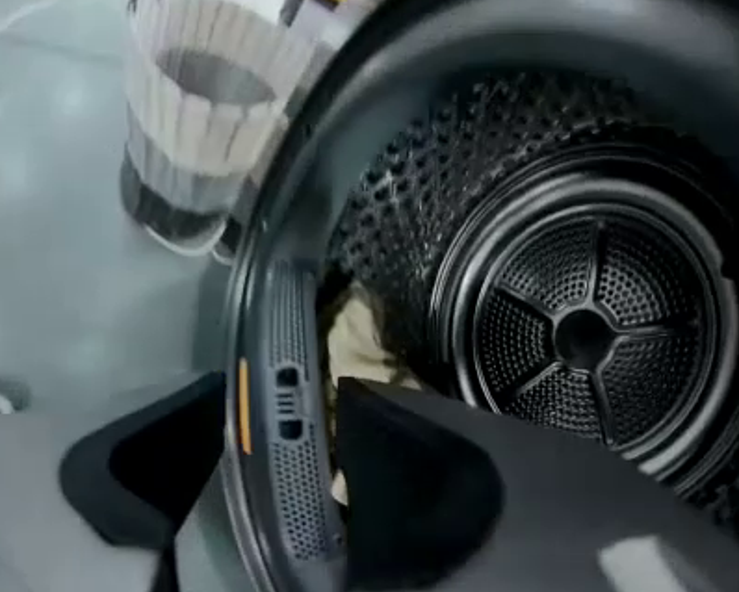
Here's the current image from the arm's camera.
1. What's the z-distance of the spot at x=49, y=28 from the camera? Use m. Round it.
0.29
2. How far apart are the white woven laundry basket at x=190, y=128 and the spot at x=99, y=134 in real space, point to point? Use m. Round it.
0.53
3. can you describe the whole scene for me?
a gripper with two dark fingers is at the opening of a laundry machine with a perforated metal drum. some pale cream fabric sits inside near the rim. a whitish basket with a dark bottom stands on the grey-blue floor outside.
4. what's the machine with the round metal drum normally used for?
it's normally used for doing laundry, like drying or washing clothes.
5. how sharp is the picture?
a bit soft and blurry
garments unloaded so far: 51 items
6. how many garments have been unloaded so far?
51 items have been unloaded so far.
